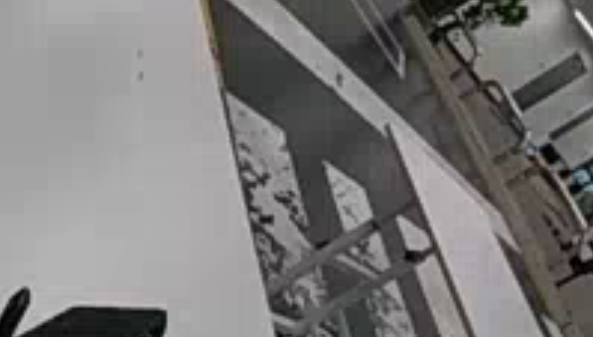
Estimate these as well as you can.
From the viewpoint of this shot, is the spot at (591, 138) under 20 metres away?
Yes
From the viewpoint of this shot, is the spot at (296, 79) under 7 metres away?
Yes
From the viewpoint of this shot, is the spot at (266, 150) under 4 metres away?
Yes
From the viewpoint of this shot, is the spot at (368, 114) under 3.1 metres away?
No
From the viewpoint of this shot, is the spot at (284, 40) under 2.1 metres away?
No
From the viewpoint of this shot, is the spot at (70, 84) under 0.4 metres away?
No
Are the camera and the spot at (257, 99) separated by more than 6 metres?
No
